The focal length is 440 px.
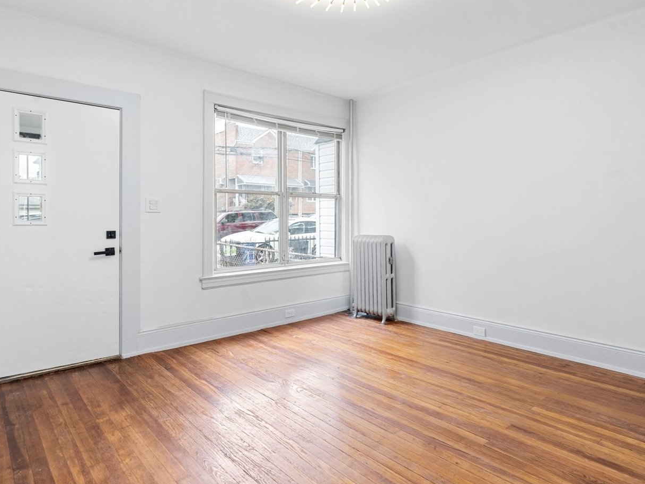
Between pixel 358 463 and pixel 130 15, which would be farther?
pixel 130 15

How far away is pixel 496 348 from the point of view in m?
3.99

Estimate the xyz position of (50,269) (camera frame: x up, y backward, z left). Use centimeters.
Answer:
(-20, -373, 209)

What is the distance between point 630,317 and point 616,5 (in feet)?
7.70

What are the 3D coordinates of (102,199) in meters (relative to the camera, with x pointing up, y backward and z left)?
(0.37, -3.94, 1.82)

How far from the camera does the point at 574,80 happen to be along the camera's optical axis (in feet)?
11.2

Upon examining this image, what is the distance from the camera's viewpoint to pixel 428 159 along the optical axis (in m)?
4.74

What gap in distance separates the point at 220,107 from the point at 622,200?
3.81 m

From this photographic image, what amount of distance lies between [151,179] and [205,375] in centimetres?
183

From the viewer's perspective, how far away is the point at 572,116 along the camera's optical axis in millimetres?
3460

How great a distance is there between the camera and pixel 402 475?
2.12 m

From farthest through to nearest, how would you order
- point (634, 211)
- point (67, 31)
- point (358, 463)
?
point (67, 31)
point (634, 211)
point (358, 463)

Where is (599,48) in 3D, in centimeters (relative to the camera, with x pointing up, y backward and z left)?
(155, -326, -223)

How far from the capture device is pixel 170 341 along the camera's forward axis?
4315 millimetres

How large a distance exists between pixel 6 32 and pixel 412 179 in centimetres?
376

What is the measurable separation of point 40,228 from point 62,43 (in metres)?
1.49

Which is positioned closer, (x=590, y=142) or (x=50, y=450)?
(x=50, y=450)

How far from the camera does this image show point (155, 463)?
2.37 metres

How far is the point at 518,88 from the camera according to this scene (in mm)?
3826

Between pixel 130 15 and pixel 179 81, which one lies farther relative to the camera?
pixel 179 81

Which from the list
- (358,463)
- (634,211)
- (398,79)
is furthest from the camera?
(398,79)

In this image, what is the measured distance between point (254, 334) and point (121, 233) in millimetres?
1612

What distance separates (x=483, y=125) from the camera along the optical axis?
415cm
